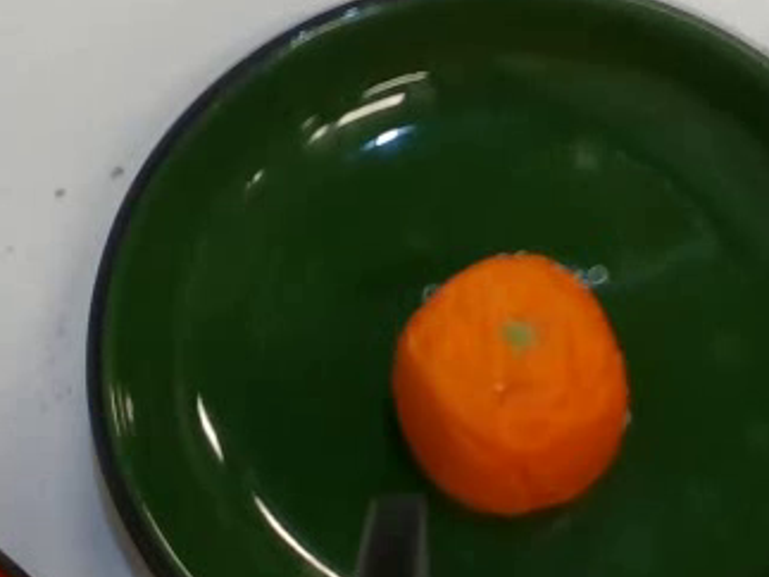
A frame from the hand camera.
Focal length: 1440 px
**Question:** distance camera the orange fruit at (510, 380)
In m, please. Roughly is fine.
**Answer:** Maybe 0.36 m.

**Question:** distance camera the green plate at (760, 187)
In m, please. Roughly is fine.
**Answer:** Maybe 0.43 m.

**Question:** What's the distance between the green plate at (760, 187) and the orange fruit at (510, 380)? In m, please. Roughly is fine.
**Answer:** Around 0.11 m.

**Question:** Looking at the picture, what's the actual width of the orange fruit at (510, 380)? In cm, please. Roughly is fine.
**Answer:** Just about 6 cm.

